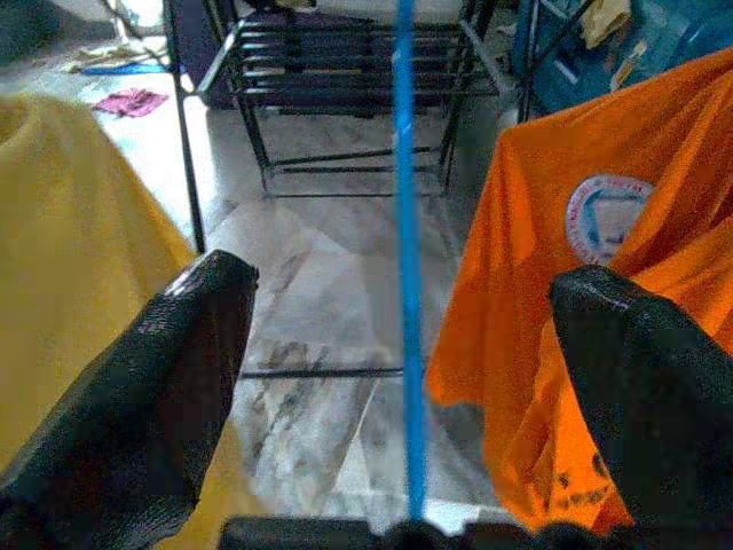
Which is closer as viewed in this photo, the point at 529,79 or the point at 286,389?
the point at 529,79

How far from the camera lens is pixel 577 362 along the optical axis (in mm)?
91

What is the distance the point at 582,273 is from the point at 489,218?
12.94 inches

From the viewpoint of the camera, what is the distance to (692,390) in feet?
0.204

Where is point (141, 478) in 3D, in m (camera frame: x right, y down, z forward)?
(-0.030, 0.027, 0.060)

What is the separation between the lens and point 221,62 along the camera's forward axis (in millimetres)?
776

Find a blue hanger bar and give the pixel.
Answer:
[406, 229]

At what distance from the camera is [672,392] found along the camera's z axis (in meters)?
0.065

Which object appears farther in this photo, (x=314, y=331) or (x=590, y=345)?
(x=314, y=331)

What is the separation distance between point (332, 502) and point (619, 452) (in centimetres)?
79.9

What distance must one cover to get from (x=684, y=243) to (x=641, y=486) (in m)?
0.248

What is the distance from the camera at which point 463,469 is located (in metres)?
0.832

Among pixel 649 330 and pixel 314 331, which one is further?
pixel 314 331

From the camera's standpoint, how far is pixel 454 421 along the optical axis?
89.6 cm

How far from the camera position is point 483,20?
0.984 meters

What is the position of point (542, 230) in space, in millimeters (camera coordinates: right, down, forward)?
(142, -31, 378)

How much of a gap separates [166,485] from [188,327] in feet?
0.073

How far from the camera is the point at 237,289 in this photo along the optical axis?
0.294 ft
